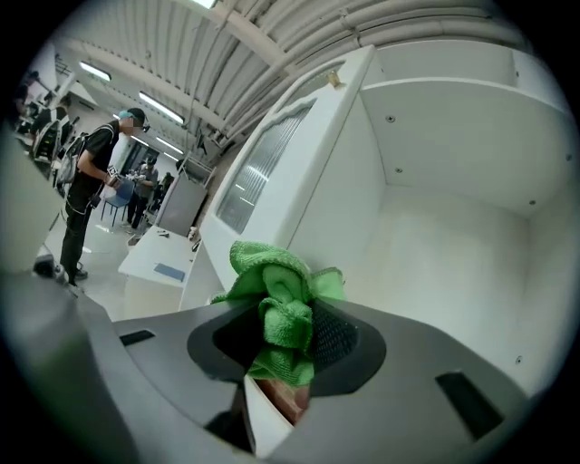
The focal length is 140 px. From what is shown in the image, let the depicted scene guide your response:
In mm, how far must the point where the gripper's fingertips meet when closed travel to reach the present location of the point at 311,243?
72

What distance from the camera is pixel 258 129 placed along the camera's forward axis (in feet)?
1.057

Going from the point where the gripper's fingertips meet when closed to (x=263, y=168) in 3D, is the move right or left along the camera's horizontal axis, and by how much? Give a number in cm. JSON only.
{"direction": "left", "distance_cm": 4.0}

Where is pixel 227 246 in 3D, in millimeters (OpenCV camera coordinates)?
(-93, 24, 190)

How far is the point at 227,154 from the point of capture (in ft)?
8.083

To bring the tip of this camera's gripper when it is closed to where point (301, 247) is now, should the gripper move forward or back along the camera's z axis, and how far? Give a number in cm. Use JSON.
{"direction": "forward", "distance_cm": 4.4}

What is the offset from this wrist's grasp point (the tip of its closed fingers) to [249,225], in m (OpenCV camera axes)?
(-0.042, -0.059, 0.055)

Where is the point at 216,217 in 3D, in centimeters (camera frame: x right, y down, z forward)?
(-15.9, -2.6, 27.3)

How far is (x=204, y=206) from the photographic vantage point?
209.3cm

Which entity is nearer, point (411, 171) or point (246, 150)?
point (411, 171)

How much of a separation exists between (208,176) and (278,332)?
3.411 m

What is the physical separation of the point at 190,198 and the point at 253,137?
2.264 m

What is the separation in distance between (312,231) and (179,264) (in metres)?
1.299

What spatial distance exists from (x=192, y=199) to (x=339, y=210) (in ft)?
8.254

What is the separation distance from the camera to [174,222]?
1843 millimetres

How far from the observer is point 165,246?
1.131m

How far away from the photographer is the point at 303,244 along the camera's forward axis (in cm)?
15.1

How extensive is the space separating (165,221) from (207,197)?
0.821 meters

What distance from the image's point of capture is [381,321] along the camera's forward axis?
0.188 ft

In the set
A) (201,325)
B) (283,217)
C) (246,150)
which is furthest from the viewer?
(246,150)

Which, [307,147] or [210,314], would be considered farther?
[307,147]

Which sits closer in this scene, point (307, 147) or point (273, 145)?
point (307, 147)

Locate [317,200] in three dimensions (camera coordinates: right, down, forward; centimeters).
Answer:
(3.1, -3.3, 15.1)

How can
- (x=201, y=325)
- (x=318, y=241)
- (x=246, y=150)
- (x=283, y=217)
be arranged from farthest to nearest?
(x=246, y=150), (x=318, y=241), (x=283, y=217), (x=201, y=325)

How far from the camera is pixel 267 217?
0.465 ft

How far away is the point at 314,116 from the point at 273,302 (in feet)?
0.755

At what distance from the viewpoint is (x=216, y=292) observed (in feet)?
1.267
